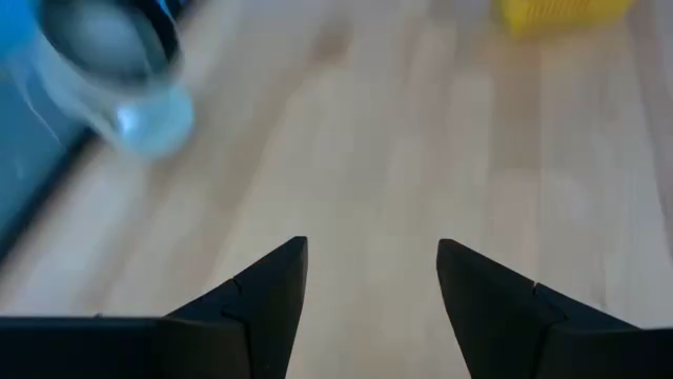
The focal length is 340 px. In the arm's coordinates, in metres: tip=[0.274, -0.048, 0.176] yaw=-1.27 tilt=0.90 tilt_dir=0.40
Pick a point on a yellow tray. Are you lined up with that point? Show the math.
Yellow tray: at (533, 17)
Where the gripper would land, going straight down: (381, 339)
Offset right in the picture ≈ 0.196 m
Offset up in the picture ≈ 0.336 m
Picture right, in the arm's axes = (cos(yaw), sin(yaw)) = (cos(-1.27), sin(-1.27)) = (0.296, -0.955)
Picture up, in the arm's axes = (-sin(yaw), cos(yaw)) = (0.955, 0.296)
Move = offset right × picture right + offset up × picture up = 0.196 × (0.296, -0.955) + 0.336 × (0.955, 0.296) = (0.379, -0.088) m
New position = tip + move = (0.274, -0.048) + (0.379, -0.088) = (0.653, -0.136) m
Length of the move = √(0.379² + (-0.088)²) = 0.389 m
Lined up (within 0.02 m)? 0.389 ≥ 0.02, so no
